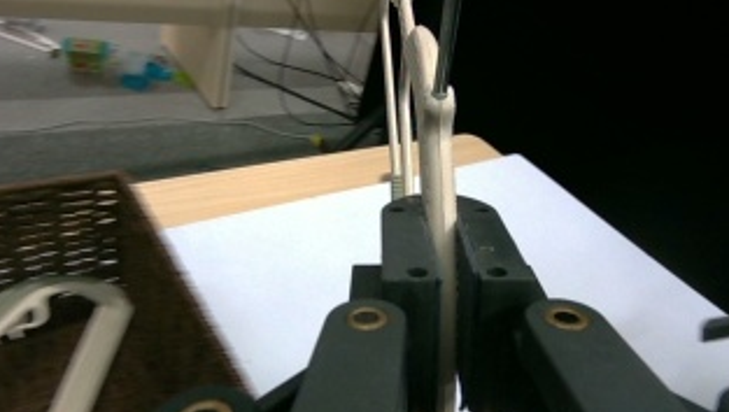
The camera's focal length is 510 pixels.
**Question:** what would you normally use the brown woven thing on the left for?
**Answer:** holding or storing things

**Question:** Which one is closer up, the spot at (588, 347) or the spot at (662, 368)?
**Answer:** The spot at (588, 347), by the look of it.

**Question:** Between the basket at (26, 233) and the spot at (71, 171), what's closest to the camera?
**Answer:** The basket at (26, 233).

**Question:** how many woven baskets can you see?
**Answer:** there's just one woven basket.

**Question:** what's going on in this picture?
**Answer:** a dark gripper is holding a whitish hanger-like object over a table with a white sheet on it, next to a brown woven basket.

